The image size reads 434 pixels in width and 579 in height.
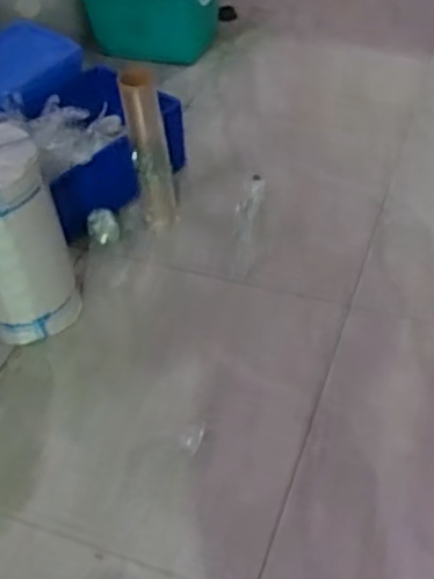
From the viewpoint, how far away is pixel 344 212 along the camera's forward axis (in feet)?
6.708

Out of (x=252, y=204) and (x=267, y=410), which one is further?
(x=252, y=204)

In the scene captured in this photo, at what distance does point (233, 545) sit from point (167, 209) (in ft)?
3.339

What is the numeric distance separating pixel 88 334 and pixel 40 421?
269 millimetres

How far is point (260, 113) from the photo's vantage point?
248.4 cm

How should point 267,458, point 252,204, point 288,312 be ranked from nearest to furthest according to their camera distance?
point 267,458 → point 288,312 → point 252,204

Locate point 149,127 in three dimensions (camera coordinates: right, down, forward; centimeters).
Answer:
(-18.2, -43.8, 186.6)

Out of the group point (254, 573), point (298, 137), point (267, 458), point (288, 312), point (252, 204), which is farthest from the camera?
point (298, 137)

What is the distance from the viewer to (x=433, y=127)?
229.6cm

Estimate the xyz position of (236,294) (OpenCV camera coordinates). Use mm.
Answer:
(53, 12, 1878)

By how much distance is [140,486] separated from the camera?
4.868 feet

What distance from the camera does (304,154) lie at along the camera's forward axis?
2267 millimetres

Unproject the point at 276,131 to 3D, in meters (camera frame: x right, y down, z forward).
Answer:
(0.206, -0.543, 2.374)

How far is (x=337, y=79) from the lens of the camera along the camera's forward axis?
8.402 feet

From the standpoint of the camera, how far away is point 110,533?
1431 mm

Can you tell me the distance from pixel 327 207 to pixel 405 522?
98.7cm

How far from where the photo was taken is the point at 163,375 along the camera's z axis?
1.658 m

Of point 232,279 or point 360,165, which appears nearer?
point 232,279

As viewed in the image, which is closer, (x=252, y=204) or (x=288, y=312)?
(x=288, y=312)

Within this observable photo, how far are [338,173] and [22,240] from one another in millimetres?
1036

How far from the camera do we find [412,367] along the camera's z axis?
1.650m

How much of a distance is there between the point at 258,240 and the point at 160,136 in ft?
1.290

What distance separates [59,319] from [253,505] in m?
0.726
